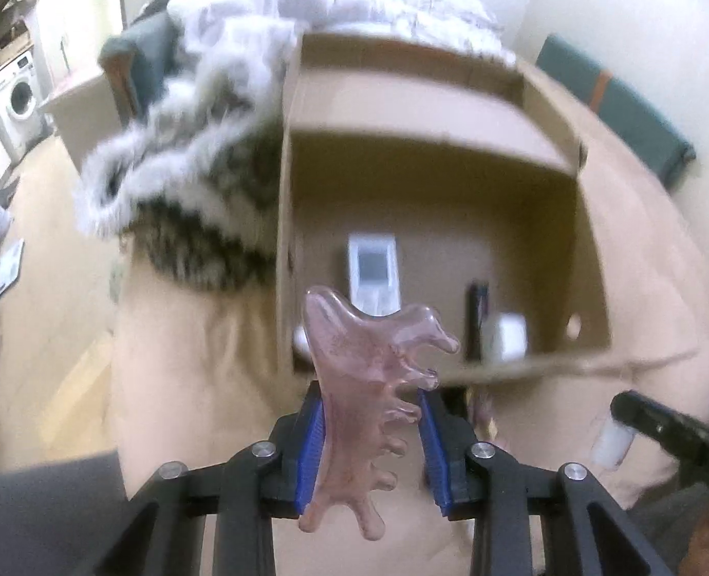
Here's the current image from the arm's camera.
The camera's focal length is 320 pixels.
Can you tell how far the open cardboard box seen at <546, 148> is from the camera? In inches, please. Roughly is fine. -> Roughly 10 inches
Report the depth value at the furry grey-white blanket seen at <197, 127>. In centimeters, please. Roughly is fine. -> Roughly 27 centimeters
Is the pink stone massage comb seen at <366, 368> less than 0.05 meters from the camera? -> No
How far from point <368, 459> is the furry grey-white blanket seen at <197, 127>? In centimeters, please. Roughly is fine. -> Roughly 34 centimeters
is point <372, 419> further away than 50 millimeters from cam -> Yes
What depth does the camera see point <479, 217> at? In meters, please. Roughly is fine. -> Roughly 0.33 meters
